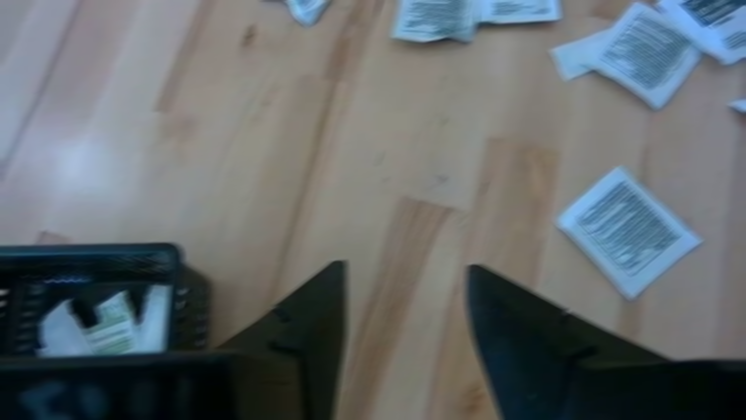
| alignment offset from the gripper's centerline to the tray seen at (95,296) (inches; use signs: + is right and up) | -7.1, -2.7 |
